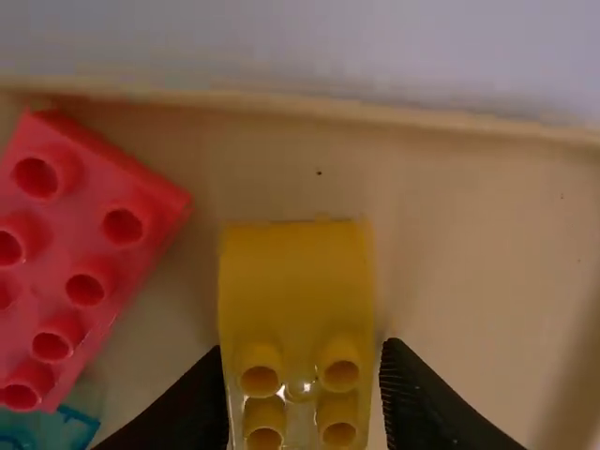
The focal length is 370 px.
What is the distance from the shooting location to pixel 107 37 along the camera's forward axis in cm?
7.0

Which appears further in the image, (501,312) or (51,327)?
(501,312)

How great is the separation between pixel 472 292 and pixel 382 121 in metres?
0.050

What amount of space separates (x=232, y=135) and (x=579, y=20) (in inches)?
2.95

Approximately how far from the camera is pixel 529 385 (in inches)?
4.03

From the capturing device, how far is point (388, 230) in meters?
0.083

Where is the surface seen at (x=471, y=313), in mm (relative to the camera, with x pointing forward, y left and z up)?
(94, -42, -22)

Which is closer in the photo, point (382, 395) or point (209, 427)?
point (209, 427)

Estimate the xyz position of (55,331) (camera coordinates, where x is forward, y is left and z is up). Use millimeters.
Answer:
(72, 50, -20)

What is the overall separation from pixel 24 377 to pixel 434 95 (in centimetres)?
10.5

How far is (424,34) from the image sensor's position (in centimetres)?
7.4

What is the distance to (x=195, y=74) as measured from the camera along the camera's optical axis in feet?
0.239

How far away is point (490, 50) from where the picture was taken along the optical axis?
7.6 cm

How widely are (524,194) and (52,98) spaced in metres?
0.099

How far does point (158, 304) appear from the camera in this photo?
0.283ft

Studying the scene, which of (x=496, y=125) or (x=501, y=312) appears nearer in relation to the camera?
(x=496, y=125)

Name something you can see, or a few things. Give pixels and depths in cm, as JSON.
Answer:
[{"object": "teal block", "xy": [61, 430], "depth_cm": 9.5}, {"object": "red studded block", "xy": [85, 267], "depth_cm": 6.8}, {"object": "yellow block", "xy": [295, 272], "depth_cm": 6.7}]

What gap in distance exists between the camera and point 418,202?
81mm
